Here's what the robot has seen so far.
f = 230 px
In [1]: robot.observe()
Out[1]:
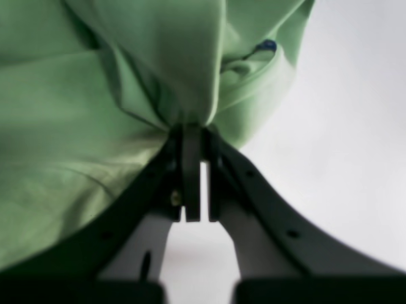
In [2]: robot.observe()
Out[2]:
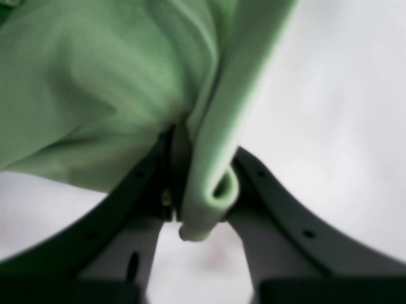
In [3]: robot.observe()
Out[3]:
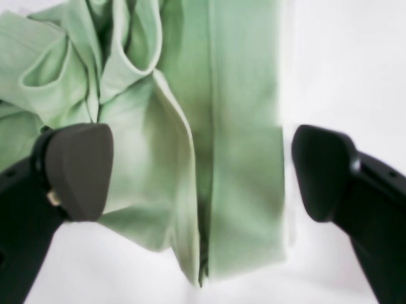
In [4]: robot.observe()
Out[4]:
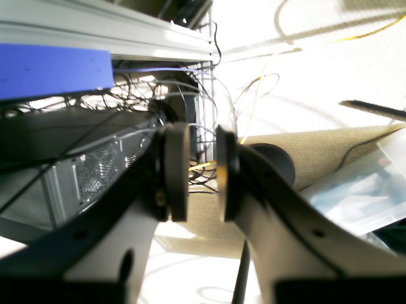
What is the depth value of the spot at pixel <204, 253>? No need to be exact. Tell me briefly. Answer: 91 centimetres.
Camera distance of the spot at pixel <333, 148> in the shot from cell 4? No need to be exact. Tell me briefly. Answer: It's 67 centimetres away.
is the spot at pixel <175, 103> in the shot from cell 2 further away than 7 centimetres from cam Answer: yes
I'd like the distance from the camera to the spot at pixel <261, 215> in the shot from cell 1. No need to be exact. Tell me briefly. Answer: Somewhere near 6 centimetres.
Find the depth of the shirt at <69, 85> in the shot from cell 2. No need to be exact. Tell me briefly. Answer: Around 11 centimetres.
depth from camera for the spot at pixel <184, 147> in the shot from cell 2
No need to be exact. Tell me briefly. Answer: 9 centimetres.
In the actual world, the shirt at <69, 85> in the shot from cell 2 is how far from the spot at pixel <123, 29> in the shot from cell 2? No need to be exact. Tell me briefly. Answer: Around 4 centimetres, point to point.
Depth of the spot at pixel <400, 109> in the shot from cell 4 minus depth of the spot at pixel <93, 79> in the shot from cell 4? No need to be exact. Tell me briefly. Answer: 35 centimetres farther.
